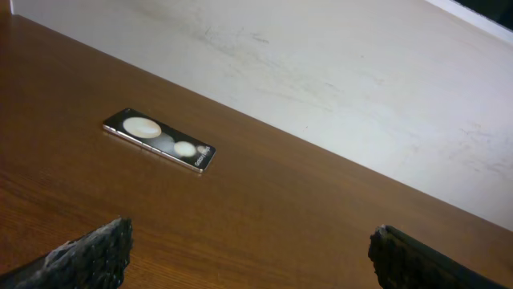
| the phone at [132, 125] offset from gripper (L/R) | left: 19.2 cm |
| forward gap from the jaw tips along the gripper's pointing direction to the phone at [132, 125] | 30.2 cm |
